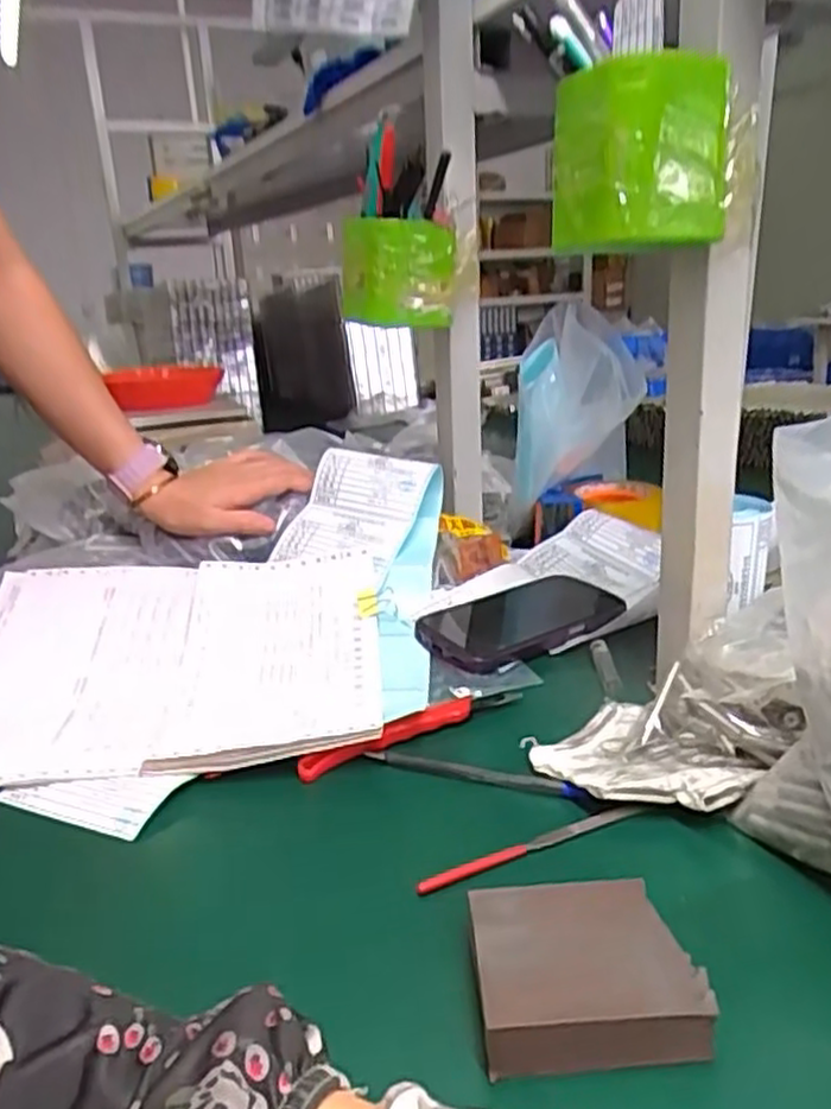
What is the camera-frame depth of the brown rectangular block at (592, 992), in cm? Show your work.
Opposite edges: (477, 995), (716, 996)
True size across the view ~ 9.3 cm
Apparent size = sqrt((716 - 477)**2 + (996 - 995)**2) = 239 px
Focal length ~ 830 px
Depth = focal length * true size / apparent size = 830 * 9.3 / 239 = 32.3 cm
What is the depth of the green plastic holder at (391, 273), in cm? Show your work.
Opposite edges: (341, 272), (455, 272)
True size across the view ~ 9.2 cm
Apparent size = 455 - 341 = 114 px
Depth = focal length * true size / apparent size = 830 * 9.2 / 114 = 67.0 cm
